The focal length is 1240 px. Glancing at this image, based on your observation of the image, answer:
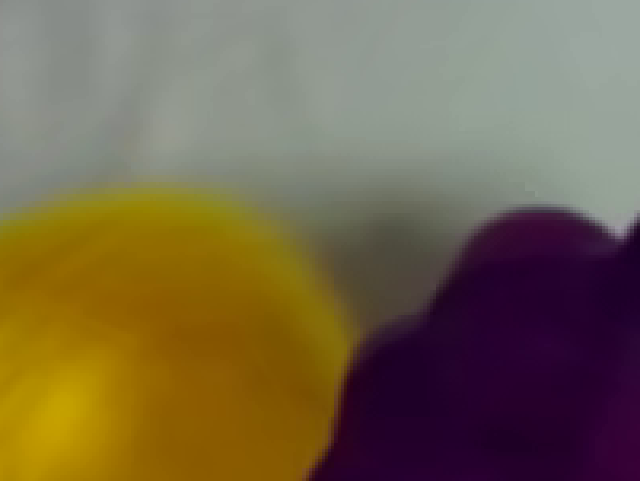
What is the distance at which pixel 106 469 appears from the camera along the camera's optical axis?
0.423 meters

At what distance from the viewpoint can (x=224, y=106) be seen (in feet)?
1.397

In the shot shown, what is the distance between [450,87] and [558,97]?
3.6cm

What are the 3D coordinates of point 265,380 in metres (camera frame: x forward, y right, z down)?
(0.402, -0.018, 0.045)

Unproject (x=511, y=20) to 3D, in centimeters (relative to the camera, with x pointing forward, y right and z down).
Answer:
(39.2, 6.1, -7.1)

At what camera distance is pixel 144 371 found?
0.420 metres

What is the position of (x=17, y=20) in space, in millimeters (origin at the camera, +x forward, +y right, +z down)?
(460, -118, -84)

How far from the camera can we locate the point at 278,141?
417 millimetres

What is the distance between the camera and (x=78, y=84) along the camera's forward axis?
44.7 cm

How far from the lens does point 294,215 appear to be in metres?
0.413

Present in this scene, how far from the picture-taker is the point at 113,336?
0.410 meters

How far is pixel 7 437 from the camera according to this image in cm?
42.4

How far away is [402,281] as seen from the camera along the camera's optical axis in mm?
397
